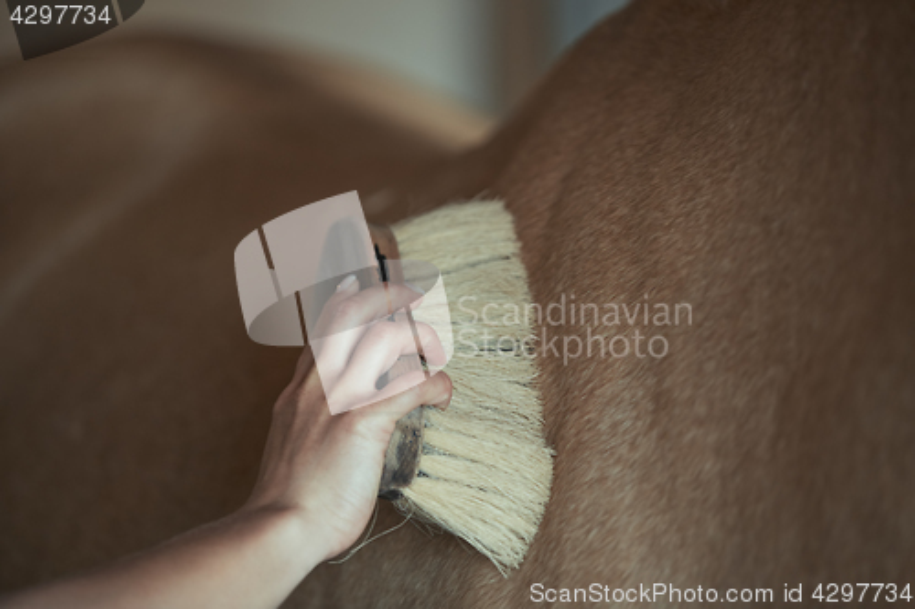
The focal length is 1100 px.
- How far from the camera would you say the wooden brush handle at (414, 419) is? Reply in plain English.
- About 61.8 cm.
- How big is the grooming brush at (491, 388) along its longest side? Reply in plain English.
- 21.8 cm end to end.
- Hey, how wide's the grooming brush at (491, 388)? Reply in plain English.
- Best guess: 8.7 cm.
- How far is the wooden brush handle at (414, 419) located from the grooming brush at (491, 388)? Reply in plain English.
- Just about 6.5 cm.
